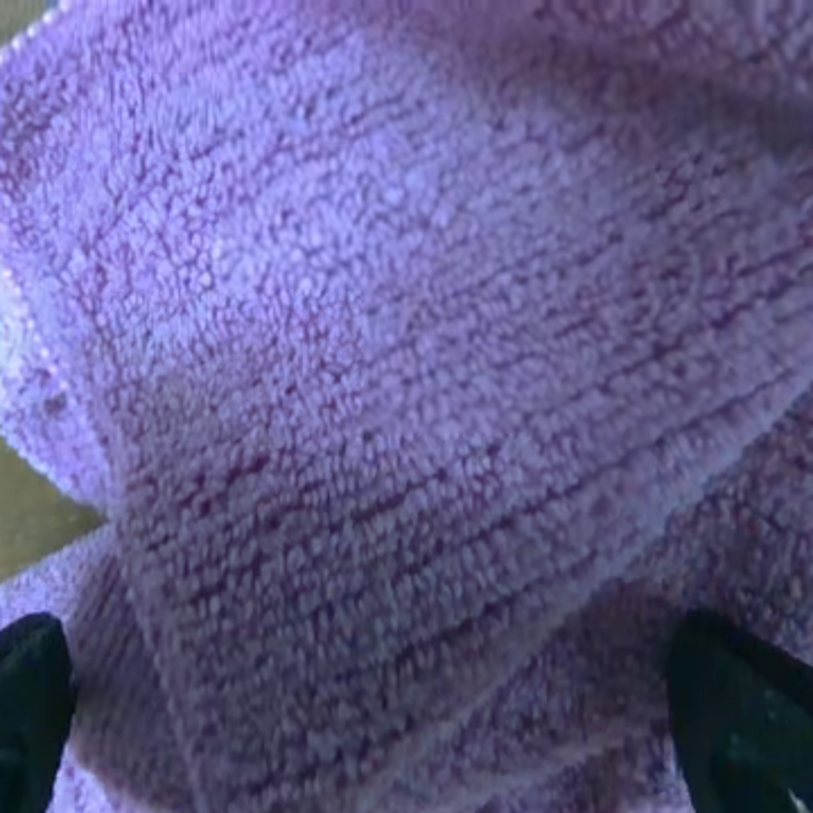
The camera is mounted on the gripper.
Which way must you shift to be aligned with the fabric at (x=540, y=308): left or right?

right

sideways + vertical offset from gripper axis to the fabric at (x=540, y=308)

right by 24 mm, up by 42 mm

